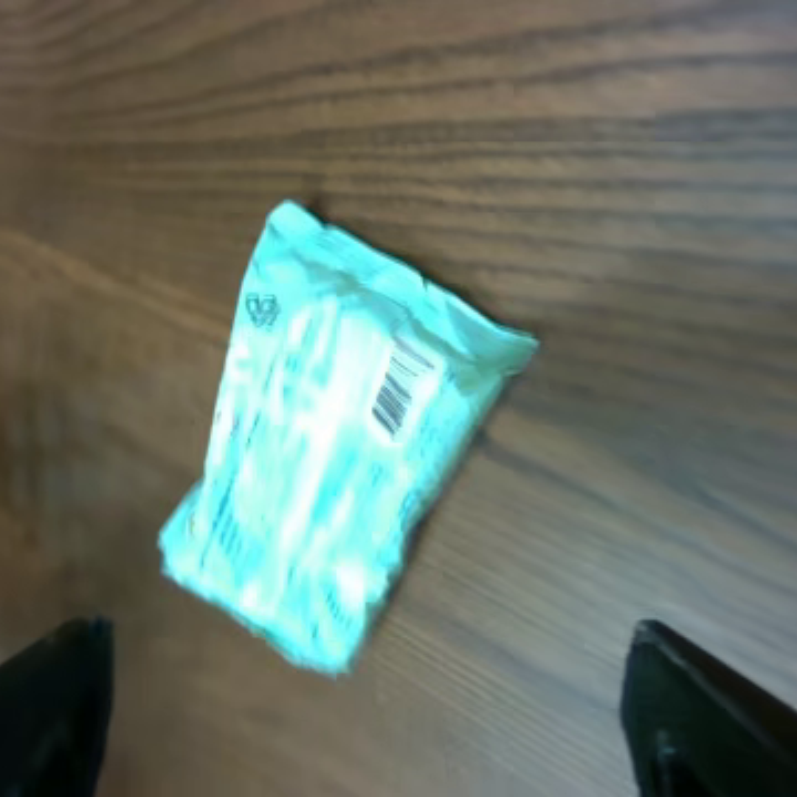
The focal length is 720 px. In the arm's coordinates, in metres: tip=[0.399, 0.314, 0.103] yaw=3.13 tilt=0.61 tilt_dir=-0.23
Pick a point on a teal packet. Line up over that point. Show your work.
Teal packet: pixel (368, 364)
Spot straight below the gripper: (613, 428)
Gap right in the image ≈ -0.057 m
Gap up in the image ≈ 0.013 m
Image right, in the arm's axes = (cos(yaw), sin(yaw)) = (cos(3.13), sin(3.13)) = (-1.000, 0.012)
Image up, in the arm's axes = (-sin(yaw), cos(yaw)) = (-0.012, -1.000)
Move = gap right × image right + gap up × image up = -0.057 × (-1.000, 0.012) + 0.013 × (-0.012, -1.000) = (0.057, -0.014) m
Goal = tip + move = (0.399, 0.314) + (0.057, -0.014) = (0.456, 0.300) m
Length of the move = √(0.057² + (-0.014)²) = 0.059 m
Already lined up (within 0.02 m)? 0.059 ≥ 0.02, so no
